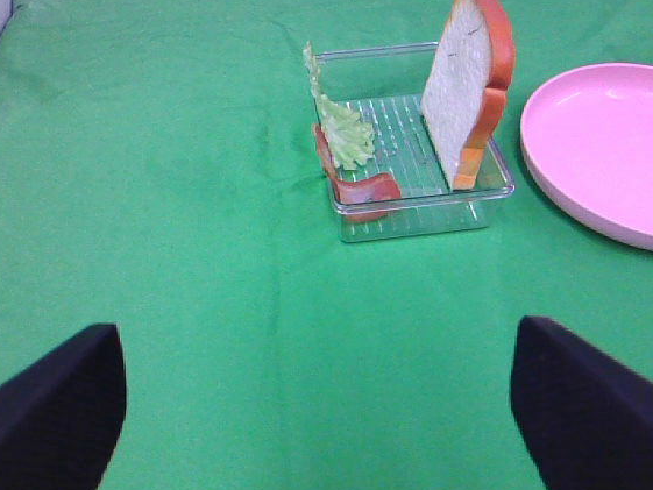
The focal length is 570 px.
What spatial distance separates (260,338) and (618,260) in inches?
10.74

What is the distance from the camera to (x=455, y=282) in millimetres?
427

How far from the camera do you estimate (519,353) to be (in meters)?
0.120

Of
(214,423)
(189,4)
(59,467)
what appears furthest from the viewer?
(189,4)

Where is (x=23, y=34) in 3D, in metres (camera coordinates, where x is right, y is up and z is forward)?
(-0.333, 0.232, 0.619)

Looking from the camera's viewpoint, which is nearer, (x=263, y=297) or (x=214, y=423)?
(x=214, y=423)

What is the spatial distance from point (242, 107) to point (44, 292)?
24.3 centimetres

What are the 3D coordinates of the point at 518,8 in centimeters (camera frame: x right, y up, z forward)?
(21.9, 27.0, 65.0)

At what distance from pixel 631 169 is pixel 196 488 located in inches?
16.35

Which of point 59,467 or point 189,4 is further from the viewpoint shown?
point 189,4

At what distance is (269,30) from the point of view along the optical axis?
624 mm

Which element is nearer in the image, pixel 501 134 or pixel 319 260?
pixel 319 260

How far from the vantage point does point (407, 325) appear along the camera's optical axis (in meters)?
0.405

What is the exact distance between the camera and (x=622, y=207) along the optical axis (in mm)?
462

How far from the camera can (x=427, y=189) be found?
0.479 metres

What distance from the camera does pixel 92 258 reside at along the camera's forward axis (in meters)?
0.438

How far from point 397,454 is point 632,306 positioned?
20.1cm

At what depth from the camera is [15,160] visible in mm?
502

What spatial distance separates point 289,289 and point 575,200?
0.225 meters

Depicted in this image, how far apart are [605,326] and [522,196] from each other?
124 mm

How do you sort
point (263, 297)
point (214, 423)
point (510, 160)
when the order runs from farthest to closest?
point (510, 160) → point (263, 297) → point (214, 423)

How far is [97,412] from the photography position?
10.7 cm

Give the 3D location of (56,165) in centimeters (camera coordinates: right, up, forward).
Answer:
(-23.6, 6.9, 49.7)
